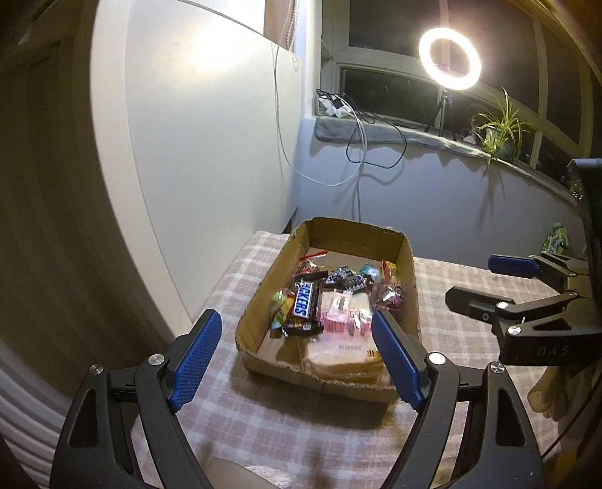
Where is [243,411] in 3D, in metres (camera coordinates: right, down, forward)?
(-0.052, 0.159, 0.183)

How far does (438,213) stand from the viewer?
700 millimetres

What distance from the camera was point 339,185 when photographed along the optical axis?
0.751m

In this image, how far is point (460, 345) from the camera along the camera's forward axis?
0.237m

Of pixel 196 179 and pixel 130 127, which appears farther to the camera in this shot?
pixel 196 179

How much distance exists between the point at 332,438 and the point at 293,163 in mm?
669

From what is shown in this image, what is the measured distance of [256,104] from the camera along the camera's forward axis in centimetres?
35.1

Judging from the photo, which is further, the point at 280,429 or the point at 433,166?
the point at 433,166

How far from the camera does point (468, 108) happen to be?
804 mm

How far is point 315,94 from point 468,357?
894 millimetres

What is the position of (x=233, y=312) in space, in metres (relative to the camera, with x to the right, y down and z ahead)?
(-0.083, 0.082, 0.288)

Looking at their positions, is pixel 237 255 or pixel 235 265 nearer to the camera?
pixel 235 265

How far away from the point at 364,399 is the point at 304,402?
6.0 centimetres

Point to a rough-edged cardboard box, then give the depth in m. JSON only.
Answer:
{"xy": [408, 271], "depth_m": 0.286}

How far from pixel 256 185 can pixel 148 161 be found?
0.909ft

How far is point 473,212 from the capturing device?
0.654 meters

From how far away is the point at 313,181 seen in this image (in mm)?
768

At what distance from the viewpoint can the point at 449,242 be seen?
0.741m
